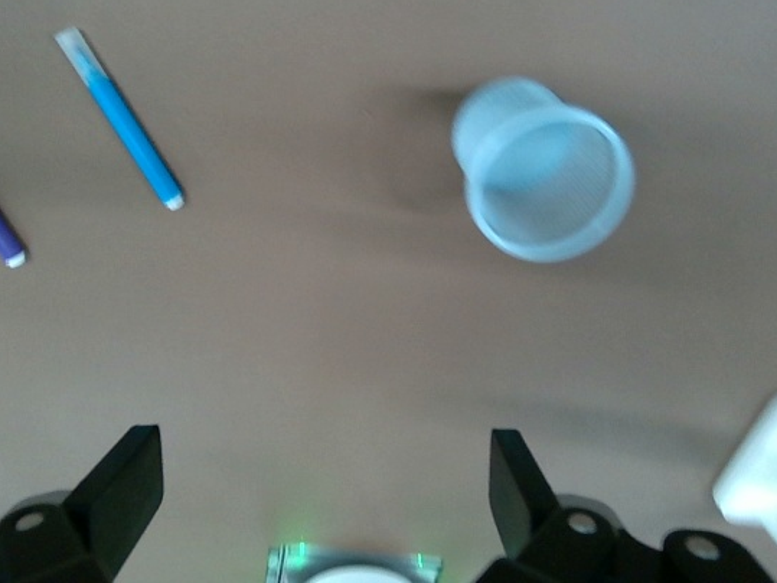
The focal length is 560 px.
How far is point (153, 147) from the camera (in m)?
0.397
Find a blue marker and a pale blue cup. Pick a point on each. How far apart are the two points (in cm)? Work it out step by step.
Blue marker: at (104, 93), depth ~ 37.3 cm
Pale blue cup: at (547, 168), depth ~ 40.3 cm
Gap across the image ~ 31.0 cm
Depth gap = 40.3 - 37.3 = 3.0 cm
Straight-line distance = sqrt(gap across the image**2 + depth gap**2) = sqrt(31.0**2 + 3.0**2) = 31.1 cm
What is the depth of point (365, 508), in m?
0.582
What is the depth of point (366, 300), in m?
0.462
